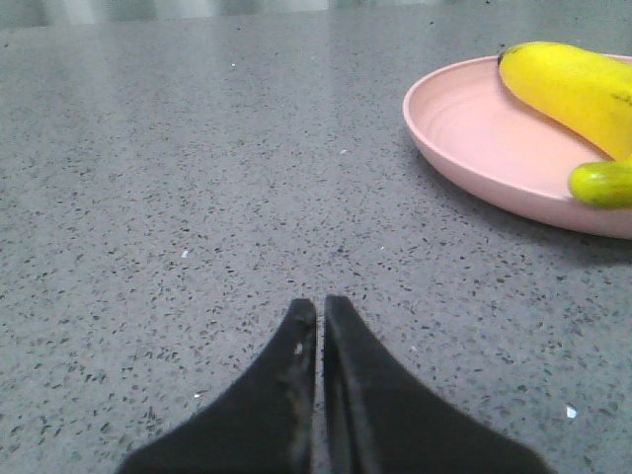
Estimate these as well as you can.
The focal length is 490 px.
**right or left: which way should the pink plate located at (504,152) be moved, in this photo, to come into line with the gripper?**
left

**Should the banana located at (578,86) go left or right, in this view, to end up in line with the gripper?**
left

